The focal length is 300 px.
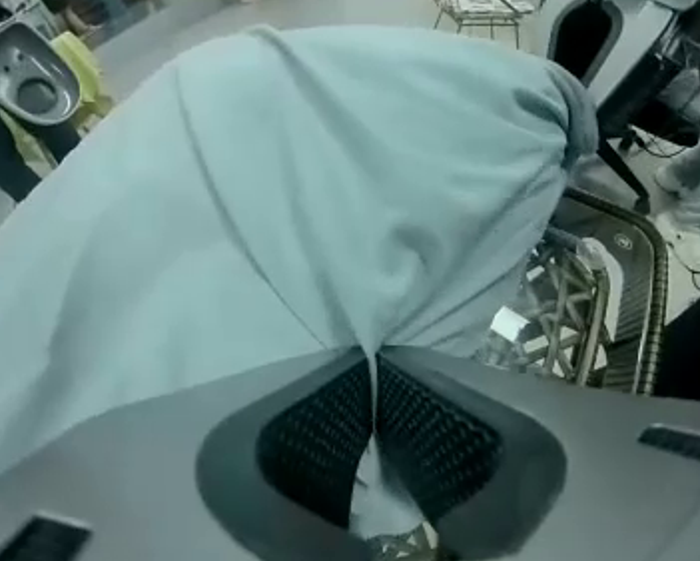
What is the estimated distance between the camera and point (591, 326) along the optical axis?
21.0 cm

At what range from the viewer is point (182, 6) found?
2.19 m

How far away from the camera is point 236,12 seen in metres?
2.18

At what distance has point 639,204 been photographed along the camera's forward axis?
2.712 feet

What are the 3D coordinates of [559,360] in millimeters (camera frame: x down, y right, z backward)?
(70, 159, -208)

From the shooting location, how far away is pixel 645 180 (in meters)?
0.87

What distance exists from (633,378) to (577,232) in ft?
0.45

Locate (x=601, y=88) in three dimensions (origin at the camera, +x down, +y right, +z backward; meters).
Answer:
(-0.105, 0.150, -0.118)

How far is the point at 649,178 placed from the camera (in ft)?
2.83

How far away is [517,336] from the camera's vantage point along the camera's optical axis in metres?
0.22

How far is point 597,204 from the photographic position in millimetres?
227

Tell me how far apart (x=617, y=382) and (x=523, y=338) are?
89mm

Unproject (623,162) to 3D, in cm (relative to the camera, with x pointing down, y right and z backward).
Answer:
(-37.8, 102.4, -80.4)

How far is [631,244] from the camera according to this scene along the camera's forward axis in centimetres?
21.4
